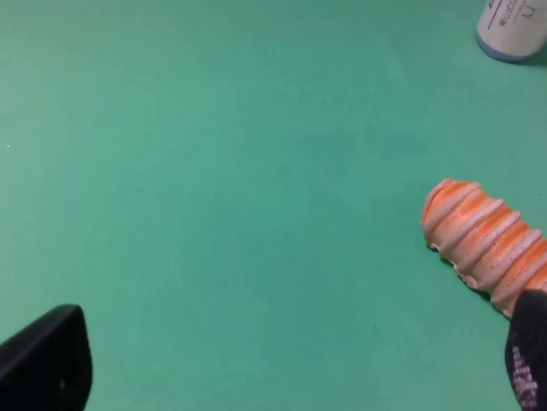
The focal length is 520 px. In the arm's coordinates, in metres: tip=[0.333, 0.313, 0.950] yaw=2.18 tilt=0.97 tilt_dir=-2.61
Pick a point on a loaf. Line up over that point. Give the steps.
Loaf: at (487, 244)
Going straight down, the gripper lands: below the picture
Gap right in the picture ~ 0.162 m
Gap up in the picture ~ 0.129 m
Picture right, in the arm's axes = (cos(yaw), sin(yaw)) = (cos(2.18), sin(2.18)) = (-0.572, 0.820)
Picture up, in the arm's axes = (-sin(yaw), cos(yaw)) = (-0.820, -0.572)
Move = gap right * picture right + gap up * picture up = 0.162 * (-0.572, 0.820) + 0.129 * (-0.820, -0.572) = (-0.198, 0.059) m
Target = tip + move = (0.333, 0.313) + (-0.198, 0.059) = (0.135, 0.372) m
Distance to move = sqrt((-0.198)**2 + 0.059**2) = 0.207 m
Lined up already (within 0.02 m)? 0.207 >= 0.02, so no
